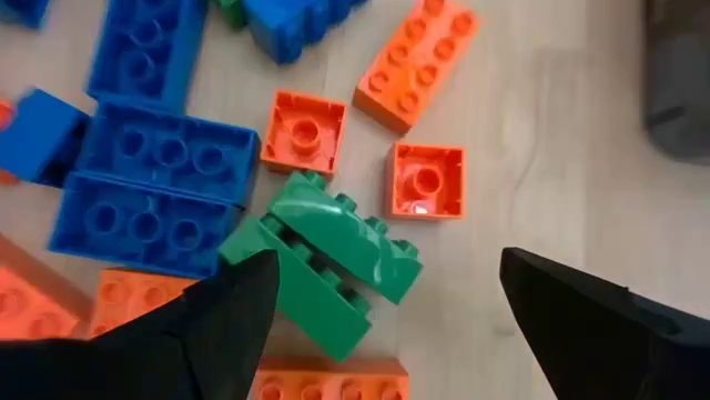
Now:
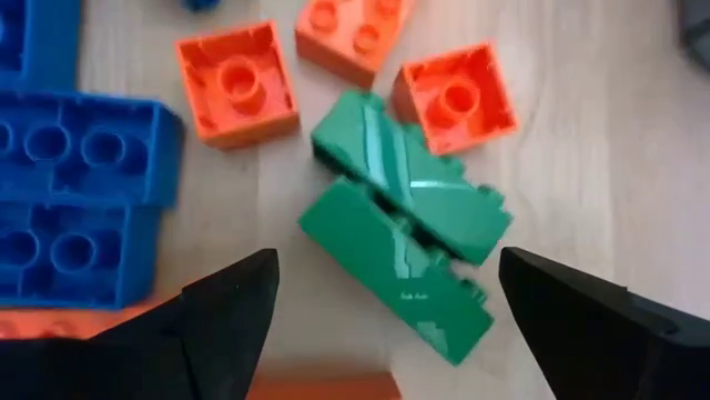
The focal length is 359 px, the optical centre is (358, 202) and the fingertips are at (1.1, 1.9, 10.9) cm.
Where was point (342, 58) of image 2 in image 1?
[388, 112]
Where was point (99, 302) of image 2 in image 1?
[200, 273]
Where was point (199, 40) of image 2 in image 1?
[292, 94]
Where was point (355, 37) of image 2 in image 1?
[400, 99]
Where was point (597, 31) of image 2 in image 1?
[582, 111]
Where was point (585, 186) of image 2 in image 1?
[563, 232]
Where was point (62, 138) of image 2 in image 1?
[181, 150]
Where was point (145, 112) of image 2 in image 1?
[243, 137]
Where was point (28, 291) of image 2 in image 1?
[146, 260]
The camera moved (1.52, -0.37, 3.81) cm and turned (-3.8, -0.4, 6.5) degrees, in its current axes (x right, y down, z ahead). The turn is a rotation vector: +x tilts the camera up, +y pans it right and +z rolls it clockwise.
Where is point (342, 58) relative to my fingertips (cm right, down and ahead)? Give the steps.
Match in image 1: (388, 112)
Lens distortion: small
Corrected for the turn = (388, 112) rotated by (3.8, 0.4, -6.5) degrees = (379, 83)
Disparity in x = 379 − 342 = 37 px
Pixels from centre = 379 − 358 = 21 px
Depth = (focal length × move right − pixels from centre × move ahead) / disparity = (359 × 1.52 − 21 × 3.81) / 37 = (545.68 − 80.01) / 37 = 465.67 / 37 = 12.6 cm
Right of the camera = (x − centre x) × depth / focal length = (342 − 358) × 12.6 / 359 = -0.6 cm
Down from the camera = (y − centre y) × depth / focal length = (58 − 202) × 12.6 / 359 = -5.1 cm
Offset = (right, down, depth) − fingertips = (-0.6, -5.1, 12.6) − (1.1, 1.9, 10.9) = (-1.7, -7.0, 1.7) cm
If I closed now, would that point be between the fingertips? no
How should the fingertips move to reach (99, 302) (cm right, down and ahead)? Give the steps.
Match in image 1: (200, 273)
Lens distortion: small
Corrected for the turn = (200, 273) rotated by (3.8, 0.4, -6.5) degrees = (212, 265)
Disparity in x = 212 − 99 = 113 px
Pixels from centre = 212 − 358 = -146 px
Depth = (focal length × move right − pixels from centre × move ahead) / disparity = (359 × 1.52 − (-146) × 3.81) / 113 = (545.68 − (-556.26)) / 113 = 1101.94 / 113 = 9.8 cm
Right of the camera = (x − centre x) × depth / focal length = (99 − 358) × 9.8 / 359 = -7.1 cm
Down from the camera = (y − centre y) × depth / focal length = (302 − 202) × 9.8 / 359 = 2.7 cm
Offset = (right, down, depth) − fingertips = (-7.1, 2.7, 9.8) − (1.1, 1.9, 10.9) = (-8.2, 0.8, -1.1) cm
If I closed now, would that point be between the fingertips? no
